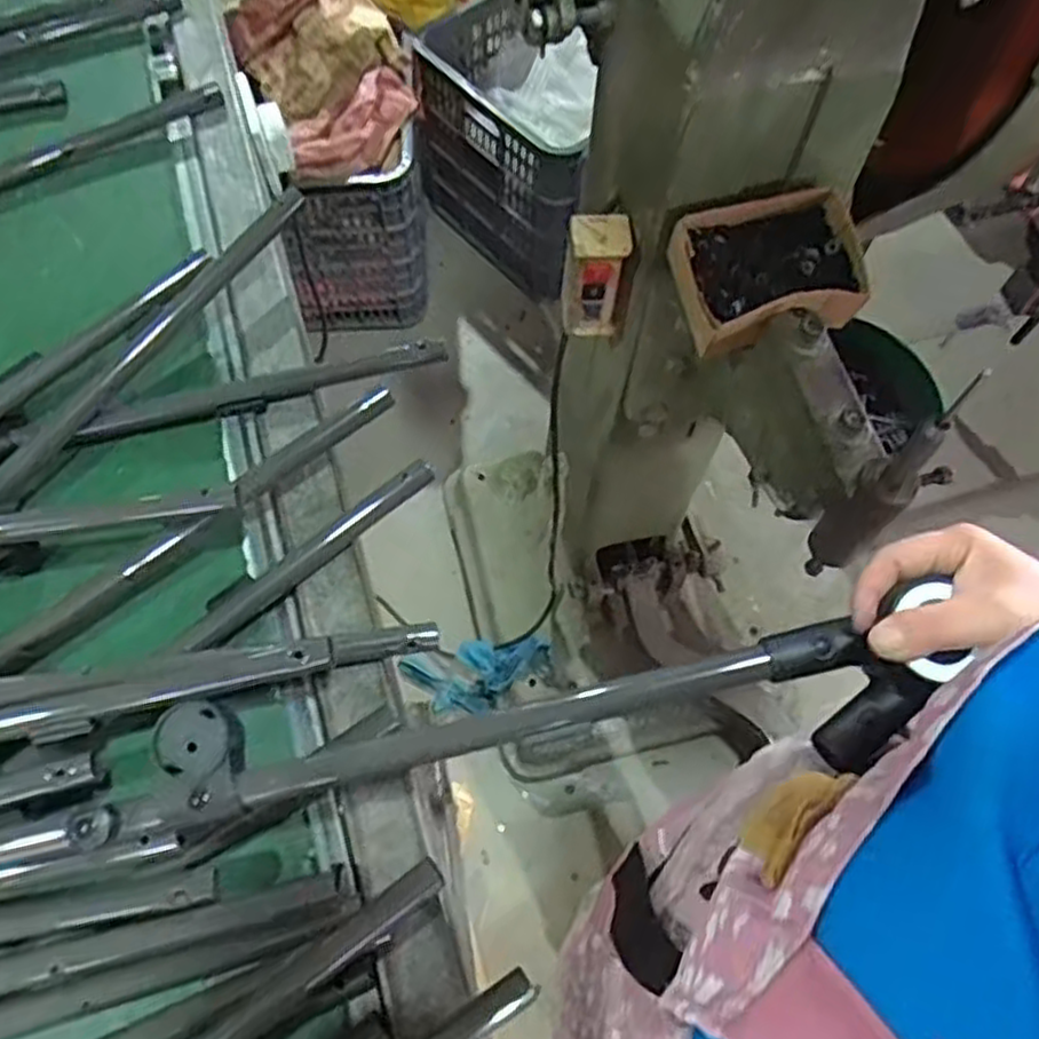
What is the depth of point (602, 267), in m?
0.72
